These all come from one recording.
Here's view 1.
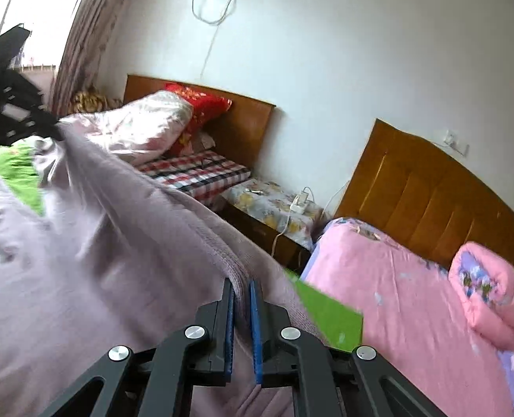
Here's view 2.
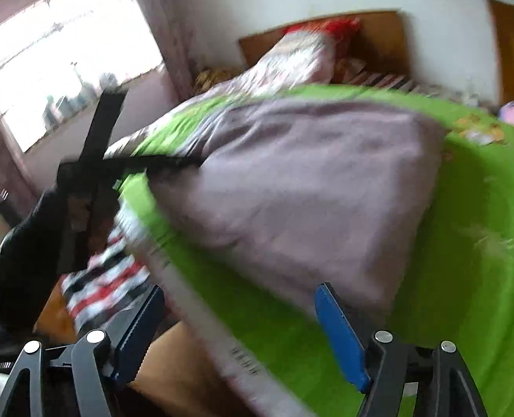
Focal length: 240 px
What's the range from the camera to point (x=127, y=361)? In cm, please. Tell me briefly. 6 cm.
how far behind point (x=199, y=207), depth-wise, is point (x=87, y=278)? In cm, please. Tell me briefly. Roughly 30 cm.
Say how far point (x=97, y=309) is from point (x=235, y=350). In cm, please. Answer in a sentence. I get 46 cm.
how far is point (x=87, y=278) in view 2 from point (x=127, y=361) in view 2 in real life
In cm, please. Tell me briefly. Around 60 cm.
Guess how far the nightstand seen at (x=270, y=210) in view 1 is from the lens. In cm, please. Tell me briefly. Close to 129 cm.
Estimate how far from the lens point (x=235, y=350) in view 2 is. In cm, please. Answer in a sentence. The depth is 14 cm.
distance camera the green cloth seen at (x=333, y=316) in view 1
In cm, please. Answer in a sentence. I'd estimate 41 cm.
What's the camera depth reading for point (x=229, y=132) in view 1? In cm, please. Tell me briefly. Depth: 167 cm.
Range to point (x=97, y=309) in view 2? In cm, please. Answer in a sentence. Its depth is about 42 cm.
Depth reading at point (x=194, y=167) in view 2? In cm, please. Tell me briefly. About 25 cm.
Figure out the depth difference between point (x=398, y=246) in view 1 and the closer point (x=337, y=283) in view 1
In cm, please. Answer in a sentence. That's about 46 cm.
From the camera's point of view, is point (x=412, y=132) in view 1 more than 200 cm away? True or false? false
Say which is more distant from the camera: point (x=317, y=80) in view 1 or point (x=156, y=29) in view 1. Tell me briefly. Farther: point (x=156, y=29) in view 1
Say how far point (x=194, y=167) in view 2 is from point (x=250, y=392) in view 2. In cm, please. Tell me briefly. Estimated: 22 cm.
